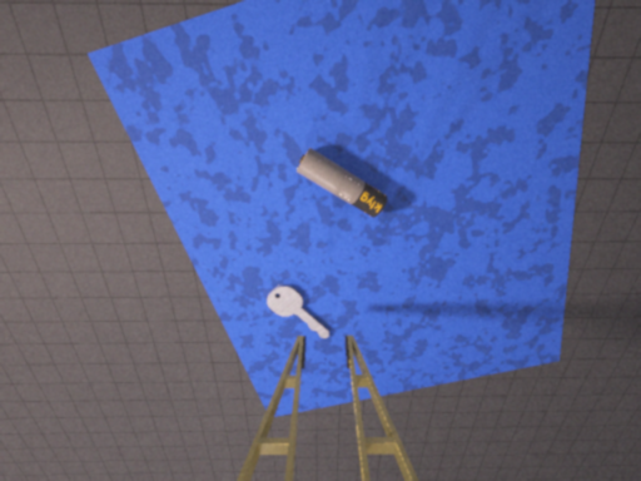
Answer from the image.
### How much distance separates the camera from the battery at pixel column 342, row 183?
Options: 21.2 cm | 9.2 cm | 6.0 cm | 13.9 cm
13.9 cm

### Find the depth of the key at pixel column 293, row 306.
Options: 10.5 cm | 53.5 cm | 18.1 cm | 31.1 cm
18.1 cm

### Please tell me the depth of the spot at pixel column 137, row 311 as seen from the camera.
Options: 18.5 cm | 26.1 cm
18.5 cm

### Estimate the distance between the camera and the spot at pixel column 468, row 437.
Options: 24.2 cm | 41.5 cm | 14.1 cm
24.2 cm

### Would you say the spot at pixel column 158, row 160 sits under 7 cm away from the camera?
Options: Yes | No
No

